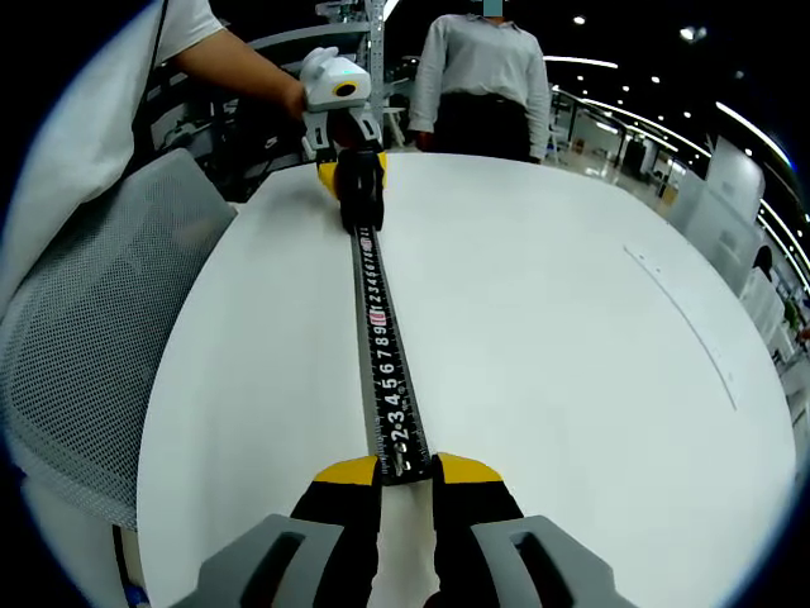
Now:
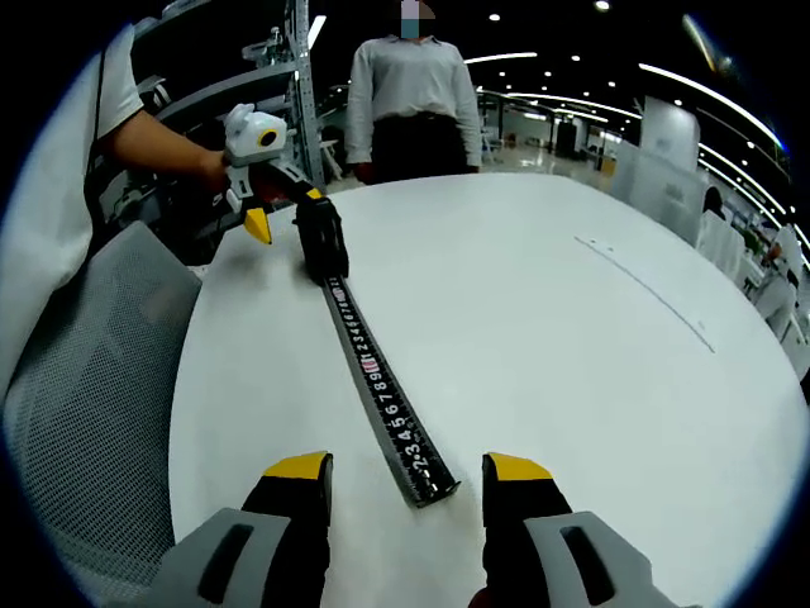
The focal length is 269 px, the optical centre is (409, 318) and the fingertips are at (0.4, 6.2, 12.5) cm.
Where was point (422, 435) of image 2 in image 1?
[410, 403]
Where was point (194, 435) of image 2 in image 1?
[186, 359]
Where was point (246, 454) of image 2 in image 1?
[233, 388]
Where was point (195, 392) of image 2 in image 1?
[198, 317]
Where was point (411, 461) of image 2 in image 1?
[391, 430]
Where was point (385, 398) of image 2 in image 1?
[383, 355]
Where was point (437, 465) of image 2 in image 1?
[417, 441]
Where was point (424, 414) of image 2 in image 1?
[419, 382]
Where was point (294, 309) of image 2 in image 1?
[319, 254]
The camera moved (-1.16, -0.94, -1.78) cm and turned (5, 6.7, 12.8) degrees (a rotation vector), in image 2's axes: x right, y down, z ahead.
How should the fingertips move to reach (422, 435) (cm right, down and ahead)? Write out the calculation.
Match in image 1: (410, 403)
Lens distortion: small
Without the rotation = (410, 403) rotated by (-5, -6.7, -12.8) degrees = (400, 431)
Disparity in x = 400 - 422 = -22 px
Pixels from centre = 400 - 409 = -9 px
Depth = (focal length * move right - pixels from centre * move ahead) / disparity = (269 * (-1.16) - (-9) * (-1.78)) / (-22) = (-312.04 - 16.02) / (-22) = -328.06 / (-22) = 14.9 cm
Right of the camera ≈ 0.7 cm
Down from the camera ≈ 6.9 cm
Offset = (right, down, depth) - fingertips = (0.7, 6.9, 14.9) - (0.4, 6.2, 12.5) = (0.3, 0.7, 2.4) cm
Between the fingers? no
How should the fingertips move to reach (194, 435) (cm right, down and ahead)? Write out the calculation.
Match in image 1: (186, 359)
Lens distortion: noticeable, but triangulation still works here
Without the rotation = (186, 359) rotated by (-5, -6.7, -12.8) degrees = (140, 449)
Disparity in x = 140 - 194 = -54 px
Pixels from centre = 140 - 409 = -269 px
Depth = (focal length * move right - pixels from centre * move ahead) / disparity = (269 * (-1.16) - (-269) * (-1.78)) / (-54) = (-312.04 - 478.82) / (-54) = -790.86 / (-54) = 14.6 cm
Right of the camera ≈ -17.0 cm
Down from the camera ≈ 9.2 cm
Offset = (right, down, depth) - fingertips = (-17.0, 9.2, 14.6) - (0.4, 6.2, 12.5) = (-17.4, 3.0, 2.1) cm
Between the fingers? no
